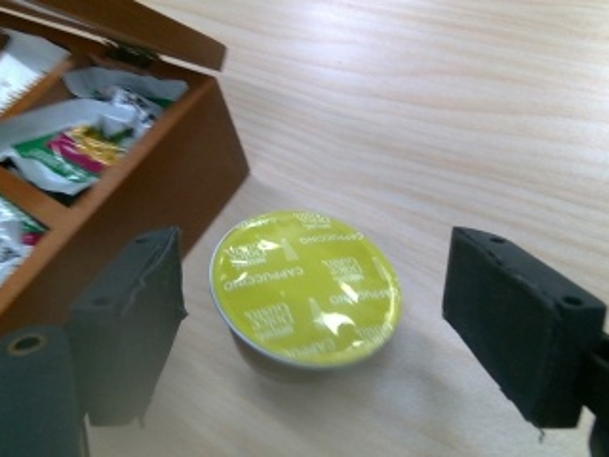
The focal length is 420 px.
Prompt: To drag a selection box from the center of the sachets @ (x=69, y=134) to the center of the coffee capsule @ (x=307, y=286) in top-origin pixel coordinates, would the y displacement be negative or positive?
Response: positive

Prompt: Listing them left to right as the camera sees them, which should I name first, the coffee capsule @ (x=307, y=286) or the sachets @ (x=69, y=134)?
Response: the sachets

Prompt: Someone facing the camera is told to glance toward the sachets @ (x=69, y=134). With 12 o'clock straight ahead, should they glance nearer 9 o'clock or 3 o'clock?
Response: 3 o'clock

Prompt: If depth keying removed only the more distant of the sachets @ (x=69, y=134) and the coffee capsule @ (x=307, y=286), would the coffee capsule @ (x=307, y=286) stay in the picture?
Response: yes

